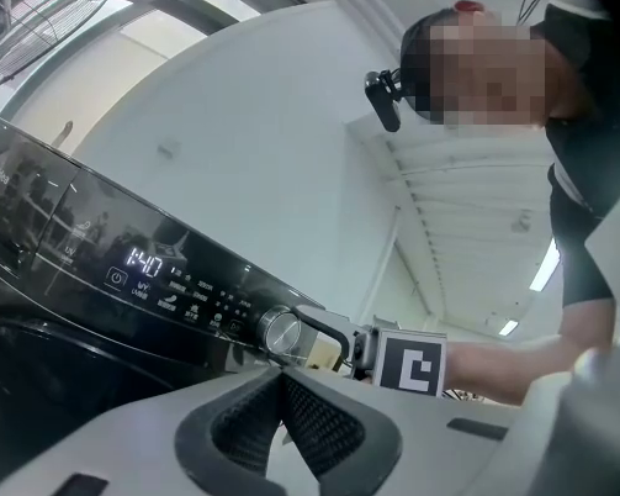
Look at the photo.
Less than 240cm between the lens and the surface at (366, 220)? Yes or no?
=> Yes
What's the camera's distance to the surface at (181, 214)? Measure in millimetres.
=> 771mm
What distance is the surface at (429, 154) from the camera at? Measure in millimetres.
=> 1752mm
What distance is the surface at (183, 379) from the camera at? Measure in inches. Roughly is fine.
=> 5in
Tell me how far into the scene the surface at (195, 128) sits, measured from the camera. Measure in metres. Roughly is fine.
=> 0.79m
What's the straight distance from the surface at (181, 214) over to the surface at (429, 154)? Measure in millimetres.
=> 2252mm
